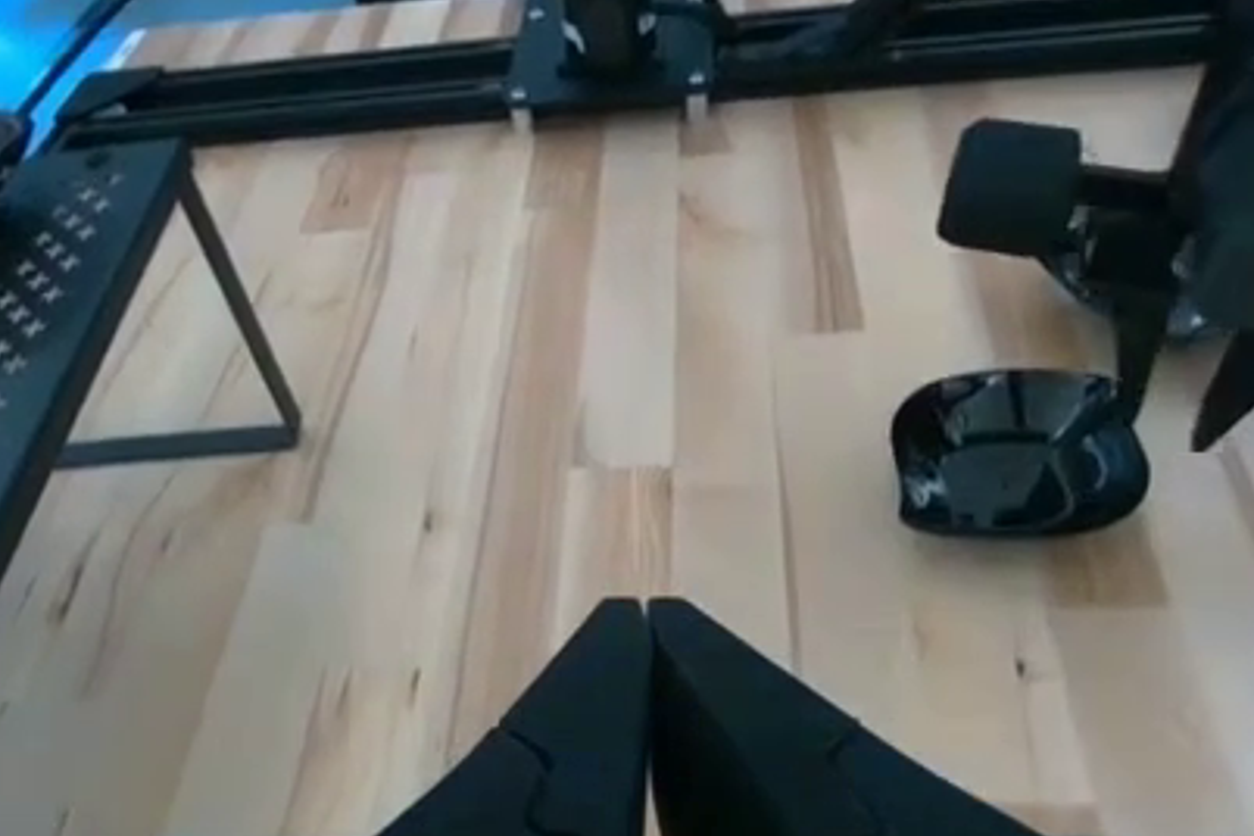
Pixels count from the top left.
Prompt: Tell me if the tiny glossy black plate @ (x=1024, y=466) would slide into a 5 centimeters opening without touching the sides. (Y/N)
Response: N

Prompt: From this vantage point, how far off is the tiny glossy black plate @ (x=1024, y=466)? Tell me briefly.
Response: In this image, the depth of the tiny glossy black plate @ (x=1024, y=466) is roughly 37.9 centimeters.

